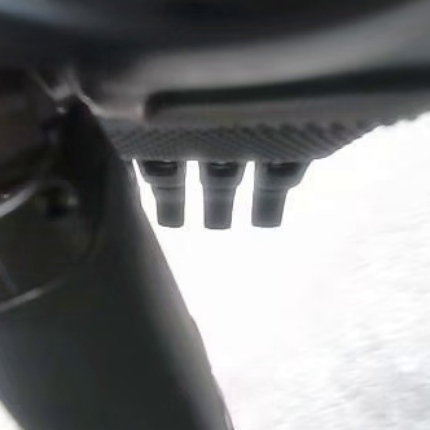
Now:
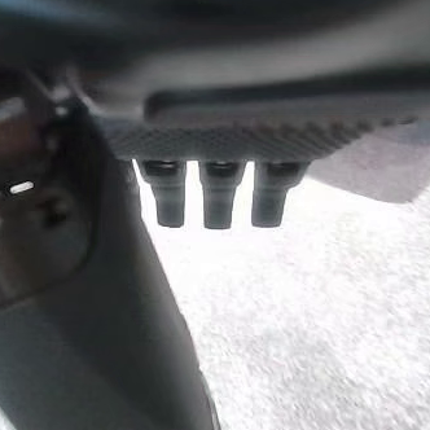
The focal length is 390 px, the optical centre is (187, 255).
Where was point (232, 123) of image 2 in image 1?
on the gripper
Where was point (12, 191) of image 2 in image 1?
moved
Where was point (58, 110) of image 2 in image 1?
on the gripper
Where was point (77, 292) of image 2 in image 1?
on the gripper
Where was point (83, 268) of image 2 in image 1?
on the gripper
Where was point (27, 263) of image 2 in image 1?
on the gripper
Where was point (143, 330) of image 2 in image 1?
on the gripper
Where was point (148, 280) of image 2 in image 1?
on the gripper
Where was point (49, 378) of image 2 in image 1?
on the gripper
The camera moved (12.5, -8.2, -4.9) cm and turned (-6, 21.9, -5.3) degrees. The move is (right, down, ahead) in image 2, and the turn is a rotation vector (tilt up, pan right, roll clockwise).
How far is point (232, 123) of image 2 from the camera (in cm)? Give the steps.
Same point in image 1: it moves with the camera, so can't triangulate
Depth ≈ 6.8 cm
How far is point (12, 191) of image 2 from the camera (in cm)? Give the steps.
Same point in image 1: it moved, so can't triangulate
Depth ≈ 6.2 cm
